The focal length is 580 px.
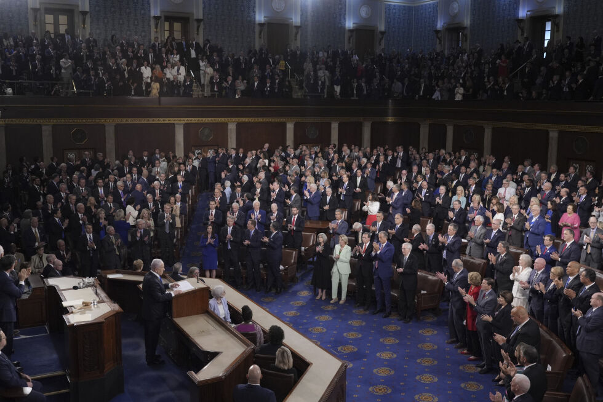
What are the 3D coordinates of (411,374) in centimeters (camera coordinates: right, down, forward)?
(172, 269, 900)

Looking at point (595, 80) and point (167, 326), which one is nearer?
point (167, 326)

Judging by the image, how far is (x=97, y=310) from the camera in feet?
27.1

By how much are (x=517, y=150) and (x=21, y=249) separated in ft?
55.5

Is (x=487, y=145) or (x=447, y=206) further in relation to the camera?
(x=487, y=145)

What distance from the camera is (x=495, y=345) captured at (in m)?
8.79

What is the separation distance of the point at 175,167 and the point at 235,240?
650 cm

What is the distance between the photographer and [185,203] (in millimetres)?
15531

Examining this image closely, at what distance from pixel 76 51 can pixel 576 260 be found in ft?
62.6

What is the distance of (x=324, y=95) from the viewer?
2612cm

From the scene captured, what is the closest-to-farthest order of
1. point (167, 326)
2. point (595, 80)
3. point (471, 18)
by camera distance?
point (167, 326), point (595, 80), point (471, 18)

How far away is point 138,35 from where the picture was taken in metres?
27.1

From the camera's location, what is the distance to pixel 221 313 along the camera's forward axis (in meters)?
9.02

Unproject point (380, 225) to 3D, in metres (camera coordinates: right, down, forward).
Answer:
(1.71, 0.54, 12.49)

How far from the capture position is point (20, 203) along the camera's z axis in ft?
55.7

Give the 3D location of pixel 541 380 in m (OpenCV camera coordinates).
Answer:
(2.63, 1.96, 6.34)

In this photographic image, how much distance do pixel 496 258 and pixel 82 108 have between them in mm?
16753

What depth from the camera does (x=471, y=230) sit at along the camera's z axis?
12.2 m

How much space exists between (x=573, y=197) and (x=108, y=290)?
1089cm

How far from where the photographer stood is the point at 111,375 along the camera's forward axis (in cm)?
814

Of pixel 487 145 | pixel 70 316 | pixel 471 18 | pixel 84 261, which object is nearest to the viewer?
pixel 70 316

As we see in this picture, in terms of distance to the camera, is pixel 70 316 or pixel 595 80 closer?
pixel 70 316

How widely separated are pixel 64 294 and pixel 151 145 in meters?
15.0
